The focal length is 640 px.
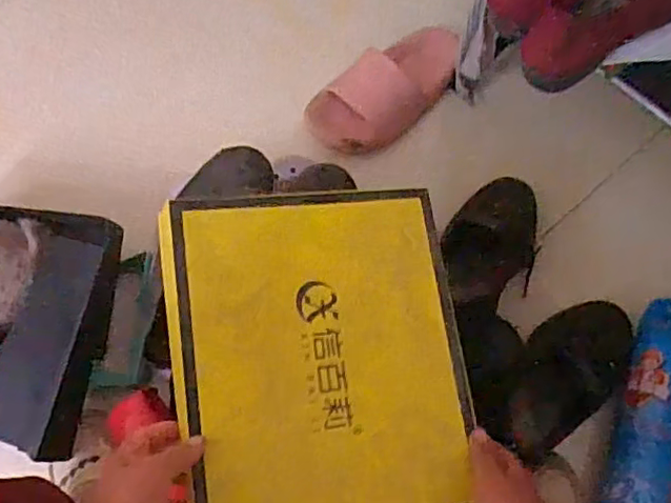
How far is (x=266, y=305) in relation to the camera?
0.54m

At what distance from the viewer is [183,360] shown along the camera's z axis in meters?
0.51

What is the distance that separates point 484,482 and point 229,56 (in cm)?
70.3

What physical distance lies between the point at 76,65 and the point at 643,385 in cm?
83.7

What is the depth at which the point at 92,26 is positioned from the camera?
927 mm

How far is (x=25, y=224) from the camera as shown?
2.341 feet

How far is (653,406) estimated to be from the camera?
654mm

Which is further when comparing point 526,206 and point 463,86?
point 463,86

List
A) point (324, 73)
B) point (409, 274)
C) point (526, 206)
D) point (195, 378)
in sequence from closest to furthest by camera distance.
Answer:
point (195, 378) < point (409, 274) < point (526, 206) < point (324, 73)

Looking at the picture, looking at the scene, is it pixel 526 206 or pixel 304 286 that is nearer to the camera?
pixel 304 286

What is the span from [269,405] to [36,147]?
559 mm

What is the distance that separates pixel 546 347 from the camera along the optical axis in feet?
2.33

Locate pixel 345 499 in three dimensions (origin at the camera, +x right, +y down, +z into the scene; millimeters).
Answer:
(8, 200, 518)

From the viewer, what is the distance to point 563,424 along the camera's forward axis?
2.225 ft

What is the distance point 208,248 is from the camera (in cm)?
52.5

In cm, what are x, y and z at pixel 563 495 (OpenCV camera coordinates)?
(23.0, 24.5, 64.7)

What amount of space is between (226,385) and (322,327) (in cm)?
9.2

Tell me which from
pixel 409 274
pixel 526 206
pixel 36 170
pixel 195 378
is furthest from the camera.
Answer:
pixel 36 170

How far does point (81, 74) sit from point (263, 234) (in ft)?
1.76

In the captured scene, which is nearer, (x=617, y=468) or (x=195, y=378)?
(x=195, y=378)

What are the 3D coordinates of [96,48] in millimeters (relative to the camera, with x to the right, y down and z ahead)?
(-345, -292, 925)

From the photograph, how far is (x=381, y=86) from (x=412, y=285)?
34.7cm

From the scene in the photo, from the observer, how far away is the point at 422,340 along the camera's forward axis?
560mm
